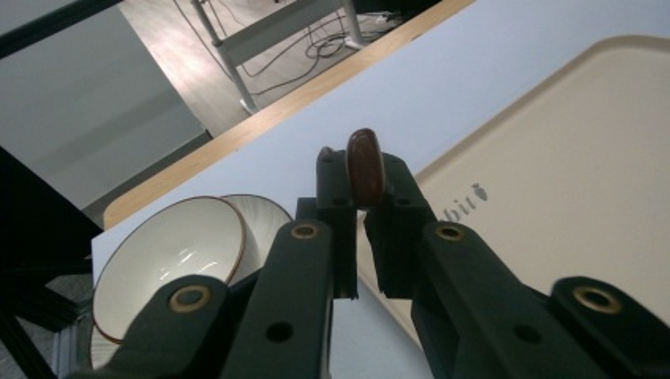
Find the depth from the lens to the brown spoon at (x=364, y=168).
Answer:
9.4 centimetres.
